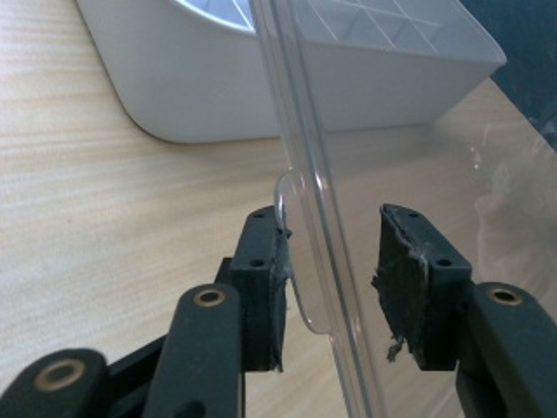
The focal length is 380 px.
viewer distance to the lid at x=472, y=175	21.3 centimetres
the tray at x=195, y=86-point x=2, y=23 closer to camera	the tray at x=195, y=86
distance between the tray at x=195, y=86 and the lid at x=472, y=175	15.9 centimetres
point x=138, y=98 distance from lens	18.1 centimetres
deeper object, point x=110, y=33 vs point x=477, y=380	point x=110, y=33
